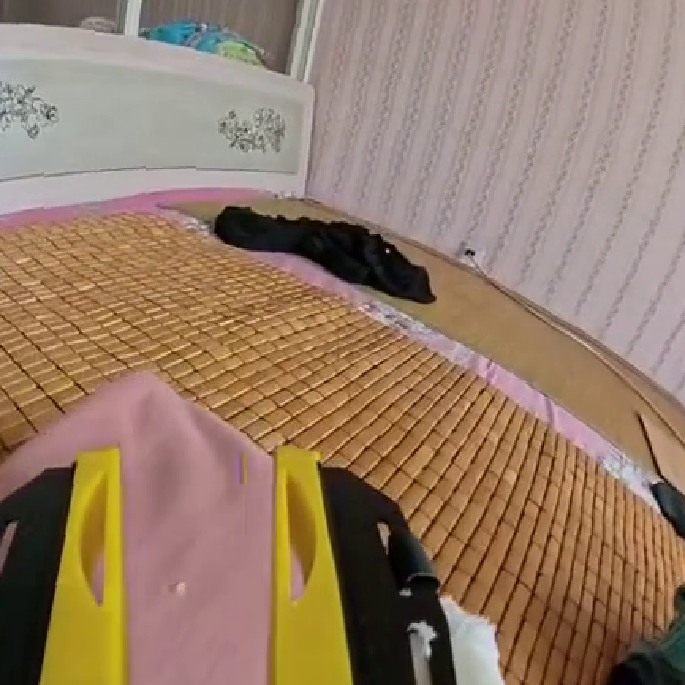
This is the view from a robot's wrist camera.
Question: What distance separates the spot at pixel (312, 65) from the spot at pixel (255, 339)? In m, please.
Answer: 1.77

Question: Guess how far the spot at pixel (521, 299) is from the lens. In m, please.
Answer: 1.67

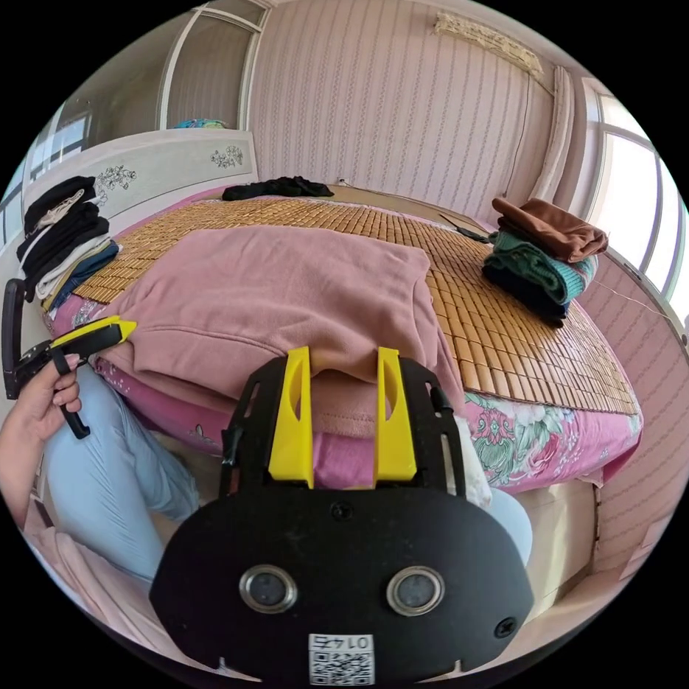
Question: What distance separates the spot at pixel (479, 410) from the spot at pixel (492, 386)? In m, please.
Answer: 0.04

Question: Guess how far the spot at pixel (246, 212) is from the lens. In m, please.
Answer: 0.59

